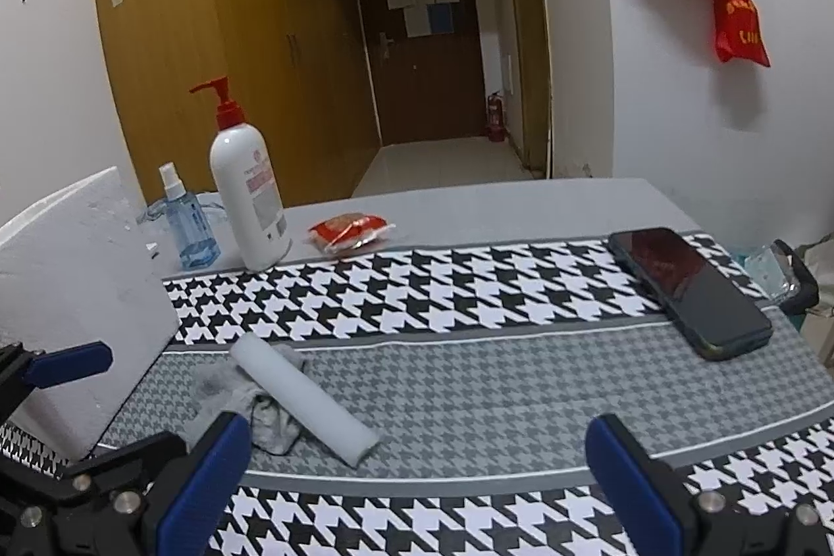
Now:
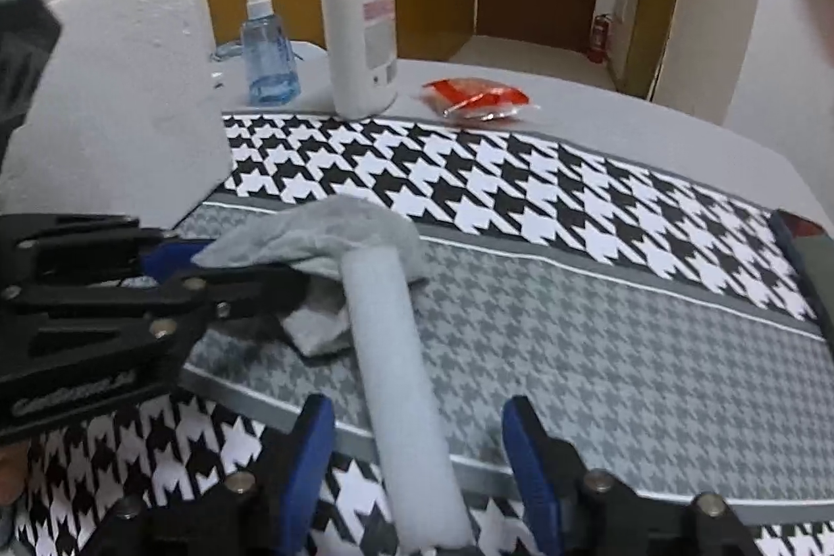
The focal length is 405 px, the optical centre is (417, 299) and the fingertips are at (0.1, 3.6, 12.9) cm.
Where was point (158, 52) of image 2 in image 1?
[112, 246]
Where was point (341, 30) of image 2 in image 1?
[234, 204]
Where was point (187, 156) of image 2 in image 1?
[146, 318]
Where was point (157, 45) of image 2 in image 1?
[110, 241]
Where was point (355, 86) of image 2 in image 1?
[255, 246]
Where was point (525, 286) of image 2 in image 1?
[381, 364]
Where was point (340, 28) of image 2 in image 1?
[234, 203]
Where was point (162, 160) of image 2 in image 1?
[128, 324]
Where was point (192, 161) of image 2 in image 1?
[150, 321]
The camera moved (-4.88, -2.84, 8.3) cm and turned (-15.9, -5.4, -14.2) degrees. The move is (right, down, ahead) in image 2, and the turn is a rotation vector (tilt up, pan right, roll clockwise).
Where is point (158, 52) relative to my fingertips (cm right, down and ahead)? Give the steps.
Same point in image 1: (112, 246)
Lens distortion: too large to triangulate
Depth by eye ≈ 15.4 cm
Right of the camera ≈ -14.0 cm
Down from the camera ≈ -13.4 cm
From the fingertips = (right, down, depth) - fingertips = (-14.0, -13.4, 15.4) - (0.1, 3.6, 12.9) = (-14.1, -17.0, 2.5) cm
Is that point where the fingertips would close? no
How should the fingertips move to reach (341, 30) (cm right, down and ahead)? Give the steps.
Same point in image 1: (234, 204)
Lens distortion: too large to triangulate
Depth by eye ≈ 23.5 cm
Right of the camera ≈ -5.4 cm
Down from the camera ≈ -19.0 cm
From the fingertips = (right, down, depth) - fingertips = (-5.4, -19.0, 23.5) - (0.1, 3.6, 12.9) = (-5.5, -22.6, 10.6) cm
Is that point where the fingertips would close? no
